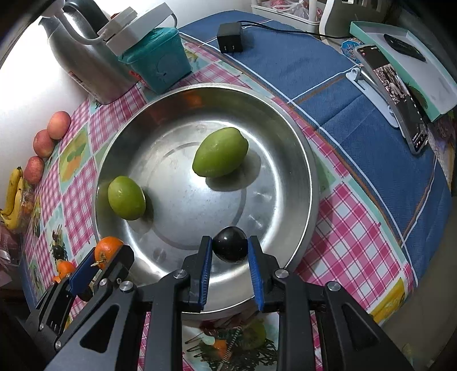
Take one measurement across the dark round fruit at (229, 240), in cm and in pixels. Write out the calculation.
Real span ≈ 2.6 cm
Opposite edges: (229, 226), (229, 262)
Span in the image = 262 − 226 = 36 px
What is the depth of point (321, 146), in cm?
16.1
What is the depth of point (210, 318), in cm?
11.6
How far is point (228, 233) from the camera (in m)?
0.12
